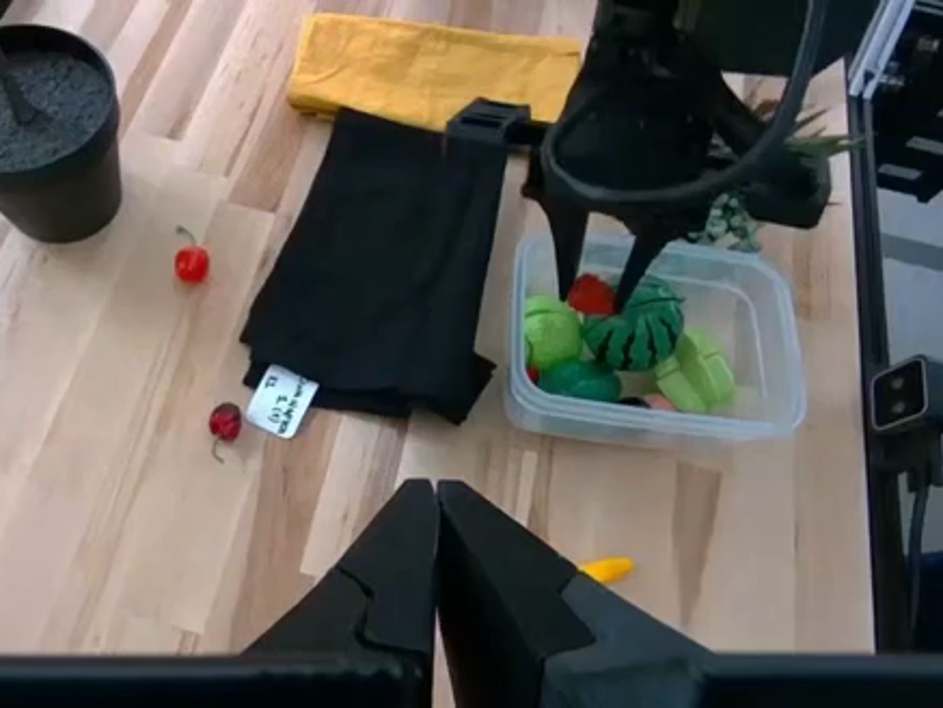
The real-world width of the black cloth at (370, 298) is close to 6 inches.
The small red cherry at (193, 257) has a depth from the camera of 19 inches.
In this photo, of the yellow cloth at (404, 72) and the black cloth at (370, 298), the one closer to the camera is the black cloth.
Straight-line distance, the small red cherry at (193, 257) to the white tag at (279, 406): 5 inches.
